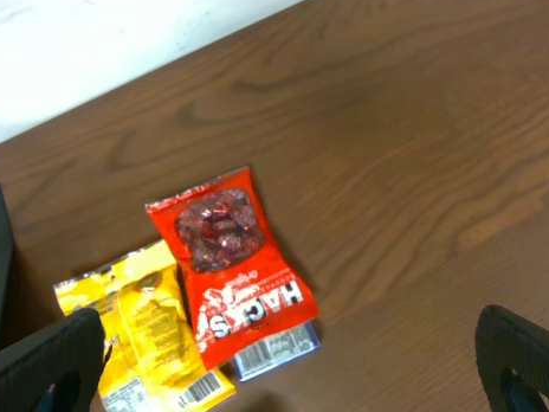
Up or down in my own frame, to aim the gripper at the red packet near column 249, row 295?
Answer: down
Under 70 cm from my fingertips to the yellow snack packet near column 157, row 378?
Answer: yes
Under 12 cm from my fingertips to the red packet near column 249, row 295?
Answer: no
